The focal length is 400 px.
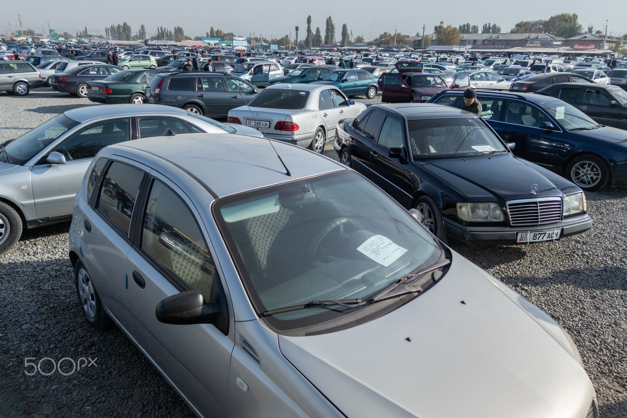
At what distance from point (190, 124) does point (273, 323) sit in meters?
4.45

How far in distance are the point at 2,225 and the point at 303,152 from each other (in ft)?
12.5

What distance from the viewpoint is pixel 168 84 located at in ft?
38.6

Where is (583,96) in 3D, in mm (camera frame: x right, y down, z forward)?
(6948, -2893, 10297)

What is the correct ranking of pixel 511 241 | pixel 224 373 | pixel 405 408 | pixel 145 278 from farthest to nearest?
pixel 511 241
pixel 145 278
pixel 224 373
pixel 405 408

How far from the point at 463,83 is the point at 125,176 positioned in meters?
18.1

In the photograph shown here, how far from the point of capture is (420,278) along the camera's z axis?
229 centimetres

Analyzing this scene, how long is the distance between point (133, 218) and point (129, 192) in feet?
0.74

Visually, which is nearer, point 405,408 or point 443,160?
point 405,408

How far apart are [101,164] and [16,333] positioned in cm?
158

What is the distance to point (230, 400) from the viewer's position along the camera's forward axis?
1.85 metres

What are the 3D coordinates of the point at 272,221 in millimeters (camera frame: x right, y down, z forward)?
(-226, 70, 2191)

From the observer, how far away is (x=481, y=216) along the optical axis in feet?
14.3

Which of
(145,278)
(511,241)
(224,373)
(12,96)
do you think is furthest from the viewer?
(12,96)

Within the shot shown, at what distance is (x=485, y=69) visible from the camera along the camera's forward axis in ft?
80.9

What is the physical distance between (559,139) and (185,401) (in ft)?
24.8

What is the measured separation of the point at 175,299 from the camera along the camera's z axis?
185 cm

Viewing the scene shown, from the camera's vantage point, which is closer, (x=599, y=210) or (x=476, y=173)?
(x=476, y=173)

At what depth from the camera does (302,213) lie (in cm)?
232

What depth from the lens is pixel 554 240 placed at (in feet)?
14.9

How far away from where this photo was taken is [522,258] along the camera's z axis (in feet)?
15.8

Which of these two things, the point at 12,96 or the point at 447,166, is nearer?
the point at 447,166

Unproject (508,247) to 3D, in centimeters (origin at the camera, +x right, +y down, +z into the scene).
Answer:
(249, 49, 511)
